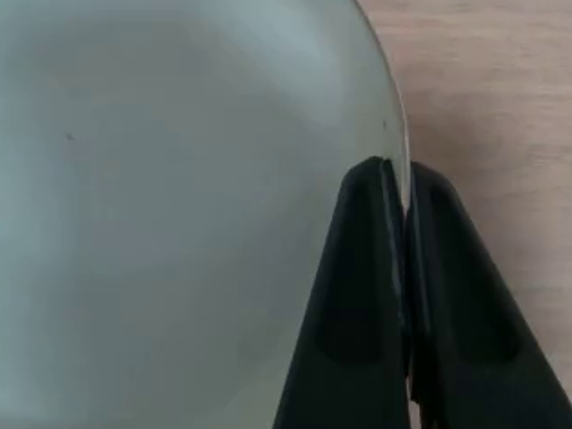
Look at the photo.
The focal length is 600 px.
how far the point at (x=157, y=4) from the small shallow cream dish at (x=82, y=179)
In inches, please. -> 2.1 in
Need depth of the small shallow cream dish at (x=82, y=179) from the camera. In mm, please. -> 174 mm
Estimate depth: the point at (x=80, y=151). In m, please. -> 0.174 m
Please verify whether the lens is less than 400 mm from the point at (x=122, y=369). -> Yes
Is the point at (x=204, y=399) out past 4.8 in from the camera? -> Yes
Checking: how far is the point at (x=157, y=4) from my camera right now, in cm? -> 16.5 cm
